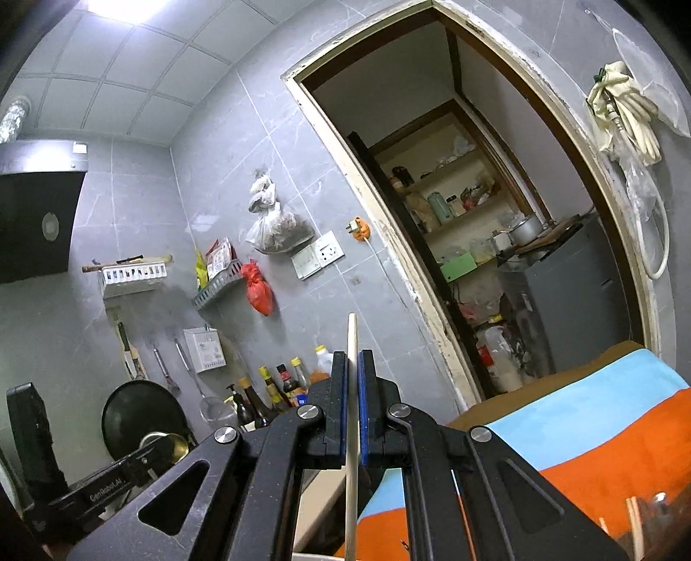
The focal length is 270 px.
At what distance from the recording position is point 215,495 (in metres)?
0.043

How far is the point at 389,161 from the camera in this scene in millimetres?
1990

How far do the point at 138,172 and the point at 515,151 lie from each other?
7.051ft

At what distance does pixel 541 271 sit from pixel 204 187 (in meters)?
1.474

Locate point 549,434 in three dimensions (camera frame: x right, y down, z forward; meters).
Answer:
(0.294, 0.210, 0.260)

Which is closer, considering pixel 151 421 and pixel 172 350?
pixel 151 421

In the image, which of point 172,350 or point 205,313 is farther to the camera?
point 205,313

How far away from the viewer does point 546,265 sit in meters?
0.843

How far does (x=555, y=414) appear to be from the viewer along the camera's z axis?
28.5 centimetres

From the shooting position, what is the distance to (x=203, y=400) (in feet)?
2.585

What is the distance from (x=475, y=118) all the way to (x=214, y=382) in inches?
88.54

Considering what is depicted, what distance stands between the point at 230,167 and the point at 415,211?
138.8 cm

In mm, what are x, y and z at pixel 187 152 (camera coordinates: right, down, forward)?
(-819, -707, 1039)

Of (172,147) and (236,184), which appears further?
(172,147)

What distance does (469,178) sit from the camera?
177.2 centimetres

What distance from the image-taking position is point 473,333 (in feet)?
4.928

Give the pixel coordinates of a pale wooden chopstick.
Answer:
[351,354]

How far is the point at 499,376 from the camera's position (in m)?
1.415
